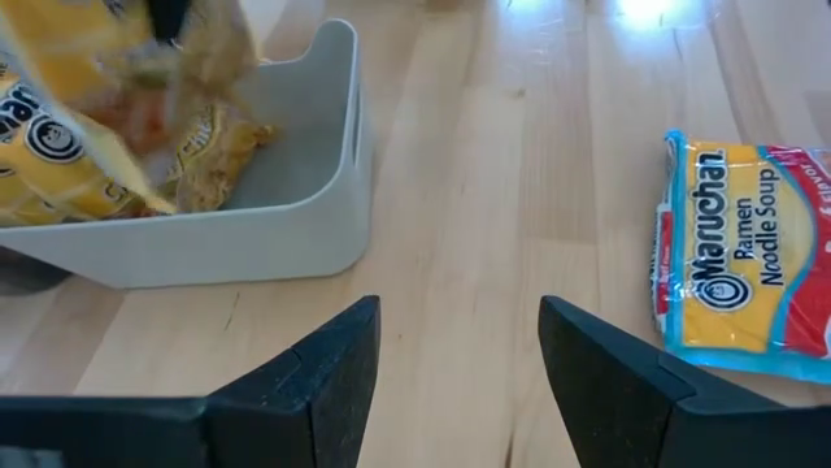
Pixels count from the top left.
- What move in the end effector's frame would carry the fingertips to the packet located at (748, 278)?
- right by 148 millimeters / down by 31 millimeters / forward by 86 millimeters
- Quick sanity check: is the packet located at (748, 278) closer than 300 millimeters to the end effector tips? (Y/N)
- Y
